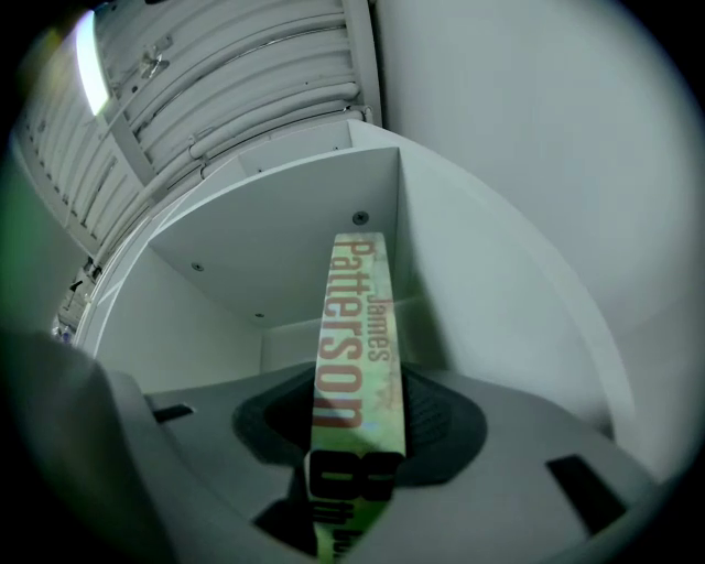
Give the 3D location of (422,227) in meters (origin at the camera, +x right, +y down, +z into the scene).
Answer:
(0.045, -0.036, 0.105)

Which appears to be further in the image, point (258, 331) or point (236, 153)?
point (236, 153)

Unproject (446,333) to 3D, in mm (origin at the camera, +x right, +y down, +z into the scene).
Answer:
(62, 36, 102)

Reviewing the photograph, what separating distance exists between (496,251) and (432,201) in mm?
49

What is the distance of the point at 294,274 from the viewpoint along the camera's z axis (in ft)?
0.602

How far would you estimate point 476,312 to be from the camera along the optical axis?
0.069 meters

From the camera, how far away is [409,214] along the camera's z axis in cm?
11.9

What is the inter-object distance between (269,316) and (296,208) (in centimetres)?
19.6

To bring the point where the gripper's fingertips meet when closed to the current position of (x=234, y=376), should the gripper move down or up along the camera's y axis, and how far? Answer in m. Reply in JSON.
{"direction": "down", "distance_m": 0.083}

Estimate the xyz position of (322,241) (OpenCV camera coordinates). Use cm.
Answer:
(-3.2, -3.7, 15.4)

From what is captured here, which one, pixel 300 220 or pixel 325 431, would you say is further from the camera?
pixel 300 220

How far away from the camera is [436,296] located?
4.30 inches

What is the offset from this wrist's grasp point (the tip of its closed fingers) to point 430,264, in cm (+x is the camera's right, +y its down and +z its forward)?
(5.8, -6.4, 0.2)

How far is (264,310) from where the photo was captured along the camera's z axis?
23.2 centimetres

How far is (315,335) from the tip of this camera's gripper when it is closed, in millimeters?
191

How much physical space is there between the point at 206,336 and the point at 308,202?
0.204m

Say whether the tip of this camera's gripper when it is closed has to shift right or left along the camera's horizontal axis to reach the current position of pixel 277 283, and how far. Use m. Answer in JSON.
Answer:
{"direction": "left", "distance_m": 0.088}

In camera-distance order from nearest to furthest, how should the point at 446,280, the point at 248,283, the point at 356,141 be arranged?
the point at 446,280, the point at 248,283, the point at 356,141

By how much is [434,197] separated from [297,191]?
0.095 metres

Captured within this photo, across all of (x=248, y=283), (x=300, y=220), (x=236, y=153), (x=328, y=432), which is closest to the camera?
(x=328, y=432)

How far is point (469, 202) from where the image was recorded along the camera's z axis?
0.058 m

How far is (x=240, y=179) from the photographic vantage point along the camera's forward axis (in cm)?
28.5

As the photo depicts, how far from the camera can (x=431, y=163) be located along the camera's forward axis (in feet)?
0.243

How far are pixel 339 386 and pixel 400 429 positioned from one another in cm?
3.5

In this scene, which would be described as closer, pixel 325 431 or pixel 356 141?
pixel 325 431

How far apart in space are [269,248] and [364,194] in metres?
0.101

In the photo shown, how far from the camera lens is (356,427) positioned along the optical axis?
0.062 metres
